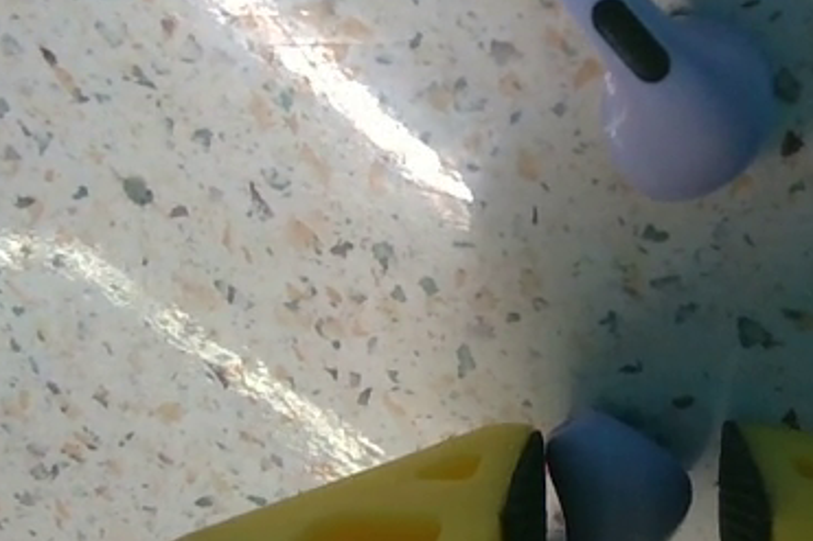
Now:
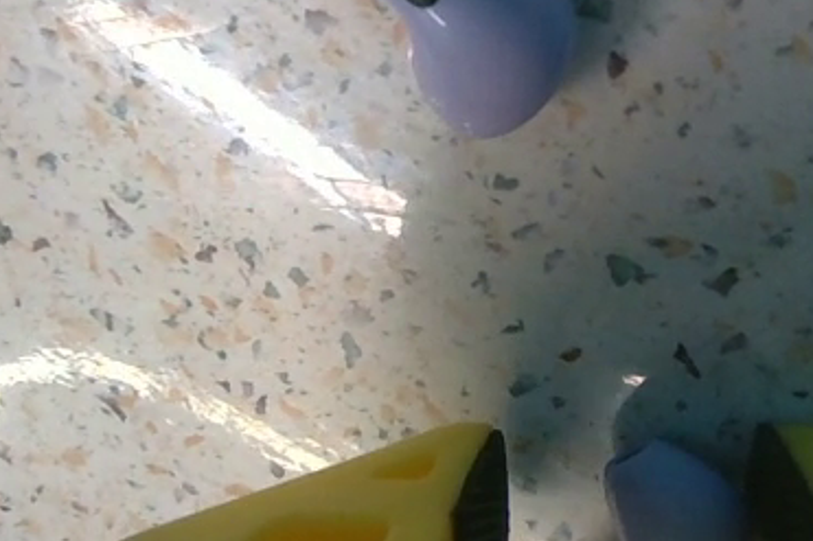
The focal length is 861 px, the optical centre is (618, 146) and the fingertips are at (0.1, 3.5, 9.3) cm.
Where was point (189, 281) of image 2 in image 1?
[319, 271]
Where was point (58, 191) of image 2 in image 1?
[207, 166]
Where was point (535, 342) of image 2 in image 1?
[650, 385]
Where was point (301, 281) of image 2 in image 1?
[430, 290]
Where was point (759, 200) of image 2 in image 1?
out of view
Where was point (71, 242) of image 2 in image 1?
[209, 214]
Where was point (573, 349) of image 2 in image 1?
[685, 397]
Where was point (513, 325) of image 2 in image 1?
[632, 365]
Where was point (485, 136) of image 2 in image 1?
[661, 199]
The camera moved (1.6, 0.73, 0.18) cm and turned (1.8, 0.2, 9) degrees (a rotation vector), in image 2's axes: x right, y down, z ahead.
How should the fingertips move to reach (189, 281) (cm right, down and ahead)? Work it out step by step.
Match in image 1: (319, 271)
Lens distortion: small
With the camera's turn undone = (319, 271) rotated by (-1.8, -0.2, -9) degrees = (339, 345)
Disparity in x = 339 − 189 = 150 px
Pixels from centre = 339 − 618 = -279 px
Depth = (focal length × move right − pixels from centre × move ahead) / disparity = (861 × 1.6 − (-279) × 0.18) / 150 = (1377.6 − (-50.22)) / 150 = 1427.82 / 150 = 9.5 cm
Right of the camera = (x − centre x) × depth / focal length = (189 − 618) × 9.5 / 861 = -4.7 cm
Down from the camera = (y − centre y) × depth / focal length = (281 − 146) × 9.5 / 861 = 1.5 cm
From the fingertips = (right, down, depth) − fingertips = (-4.7, 1.5, 9.5) − (0.1, 3.5, 9.3) = (-4.8, -2.0, 0.2) cm
Is that point where the fingertips would close? maybe
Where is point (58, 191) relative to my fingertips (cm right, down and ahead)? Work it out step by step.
Match in image 1: (207, 166)
Lens distortion: small
With the camera's turn undone = (207, 166) rotated by (-1.8, -0.2, -9) degrees = (213, 258)
Disparity in x = 213 − 58 = 155 px
Pixels from centre = 213 − 618 = -405 px
Depth = (focal length × move right − pixels from centre × move ahead) / disparity = (861 × 1.6 − (-405) × 0.18) / 155 = (1377.6 − (-72.9)) / 155 = 1450.5 / 155 = 9.4 cm
Right of the camera = (x − centre x) × depth / focal length = (58 − 618) × 9.4 / 861 = -6.1 cm
Down from the camera = (y − centre y) × depth / focal length = (191 − 146) × 9.4 / 861 = 0.5 cm
From the fingertips = (right, down, depth) − fingertips = (-6.1, 0.5, 9.4) − (0.1, 3.5, 9.3) = (-6.2, -3.0, 0.1) cm
Is that point where the fingertips would close? no
